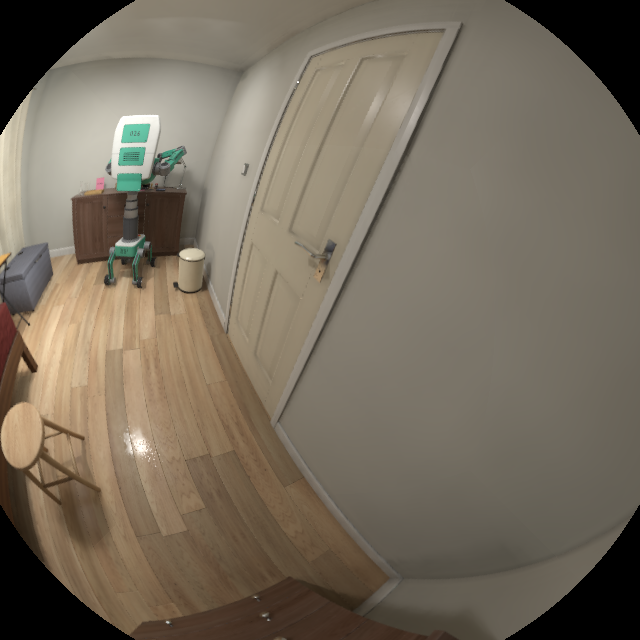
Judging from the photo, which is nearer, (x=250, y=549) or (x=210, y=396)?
(x=250, y=549)

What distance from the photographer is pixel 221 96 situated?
146.4 centimetres

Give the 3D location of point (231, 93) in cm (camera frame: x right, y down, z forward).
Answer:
(-104.8, -268.3, 149.2)

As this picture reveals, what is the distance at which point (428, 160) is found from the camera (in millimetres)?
402

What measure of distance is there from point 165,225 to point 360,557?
10.779 ft

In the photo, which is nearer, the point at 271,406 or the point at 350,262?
the point at 350,262

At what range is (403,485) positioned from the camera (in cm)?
55.7

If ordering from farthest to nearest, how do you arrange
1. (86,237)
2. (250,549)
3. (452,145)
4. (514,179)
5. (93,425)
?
(86,237) > (93,425) > (250,549) > (452,145) > (514,179)

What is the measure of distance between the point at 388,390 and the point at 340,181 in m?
0.672

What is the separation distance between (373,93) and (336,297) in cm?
73.7

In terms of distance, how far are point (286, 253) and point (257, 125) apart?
105.9 centimetres

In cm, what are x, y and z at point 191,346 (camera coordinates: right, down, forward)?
(-93.3, 19.2, 142.5)

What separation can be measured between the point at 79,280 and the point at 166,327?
1.360 m

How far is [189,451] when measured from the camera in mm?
884

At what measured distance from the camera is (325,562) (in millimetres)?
625

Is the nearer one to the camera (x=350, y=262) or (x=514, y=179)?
(x=514, y=179)

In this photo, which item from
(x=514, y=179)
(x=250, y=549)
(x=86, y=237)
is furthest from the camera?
(x=86, y=237)

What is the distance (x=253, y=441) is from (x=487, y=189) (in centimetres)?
143.1

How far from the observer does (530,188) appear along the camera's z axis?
0.243 meters

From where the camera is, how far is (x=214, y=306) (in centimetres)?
185.4

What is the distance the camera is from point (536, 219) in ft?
0.831

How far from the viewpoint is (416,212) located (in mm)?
462

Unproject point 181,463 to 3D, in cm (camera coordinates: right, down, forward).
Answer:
(-70.5, 73.1, 81.2)
